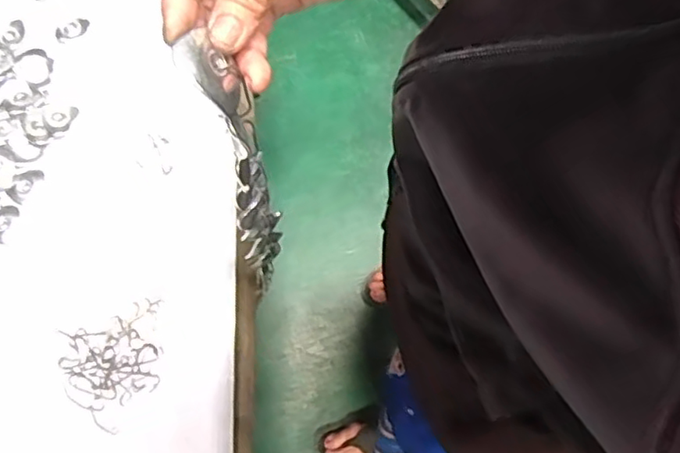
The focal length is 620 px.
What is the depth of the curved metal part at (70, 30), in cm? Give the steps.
Edges: (55, 37), (89, 23)
Physical size ≈ 3.7 cm
Apparent size = √((89 − 55)² + (37 − 23)²) = 37 px
Distance from the camera = focal length × physical size / apparent size = 620 × 3.7 / 37 = 62.0 cm
